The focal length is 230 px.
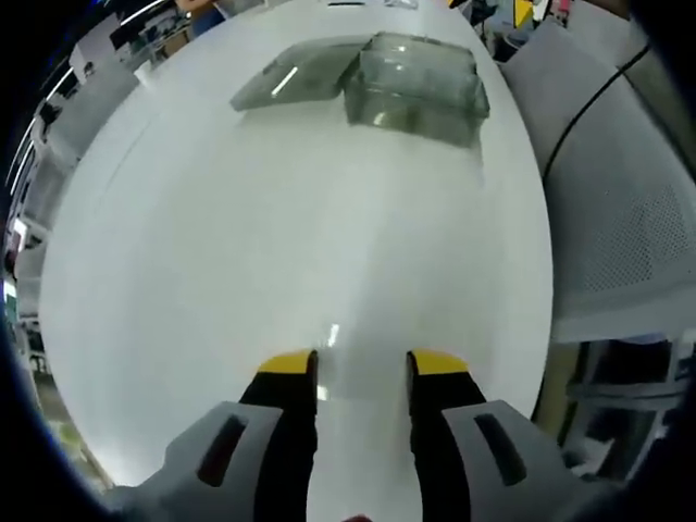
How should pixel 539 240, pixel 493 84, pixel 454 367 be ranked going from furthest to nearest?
1. pixel 493 84
2. pixel 539 240
3. pixel 454 367

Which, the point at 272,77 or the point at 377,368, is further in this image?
the point at 272,77

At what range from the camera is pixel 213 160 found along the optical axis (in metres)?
0.178

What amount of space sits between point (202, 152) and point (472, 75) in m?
0.271

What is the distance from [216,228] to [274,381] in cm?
12.9

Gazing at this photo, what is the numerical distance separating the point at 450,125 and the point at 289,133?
0.458 ft

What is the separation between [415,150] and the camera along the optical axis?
0.569ft

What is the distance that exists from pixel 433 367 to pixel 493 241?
0.106 metres

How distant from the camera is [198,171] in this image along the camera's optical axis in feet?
0.574

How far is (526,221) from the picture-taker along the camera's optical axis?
0.500 feet

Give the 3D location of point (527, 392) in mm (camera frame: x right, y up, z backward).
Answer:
(124, -102, -111)

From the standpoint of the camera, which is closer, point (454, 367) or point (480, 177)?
point (454, 367)

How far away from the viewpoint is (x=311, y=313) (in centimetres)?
13.5

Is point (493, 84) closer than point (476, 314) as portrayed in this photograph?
No

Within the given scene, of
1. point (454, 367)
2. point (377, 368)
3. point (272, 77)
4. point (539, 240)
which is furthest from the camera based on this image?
point (272, 77)

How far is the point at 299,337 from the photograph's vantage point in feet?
0.426

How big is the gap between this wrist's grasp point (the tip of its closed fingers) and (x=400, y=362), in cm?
3.1

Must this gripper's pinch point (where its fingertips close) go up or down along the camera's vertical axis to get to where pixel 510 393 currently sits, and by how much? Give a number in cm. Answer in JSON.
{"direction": "down", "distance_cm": 4.7}

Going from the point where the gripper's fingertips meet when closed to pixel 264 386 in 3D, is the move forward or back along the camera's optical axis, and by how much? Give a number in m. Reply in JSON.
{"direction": "back", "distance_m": 0.052}

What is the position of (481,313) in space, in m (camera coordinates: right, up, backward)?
(0.080, -0.040, -0.132)

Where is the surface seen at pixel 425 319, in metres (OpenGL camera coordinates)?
(0.041, -0.040, -0.132)

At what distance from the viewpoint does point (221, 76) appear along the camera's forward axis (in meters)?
0.247

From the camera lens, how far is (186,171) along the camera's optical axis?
0.176 metres

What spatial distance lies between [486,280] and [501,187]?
0.277ft

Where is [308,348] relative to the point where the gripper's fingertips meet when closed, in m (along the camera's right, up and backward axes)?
(-0.027, -0.007, -0.003)

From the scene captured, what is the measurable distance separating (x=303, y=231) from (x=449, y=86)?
0.597 ft

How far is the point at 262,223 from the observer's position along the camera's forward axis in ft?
0.506
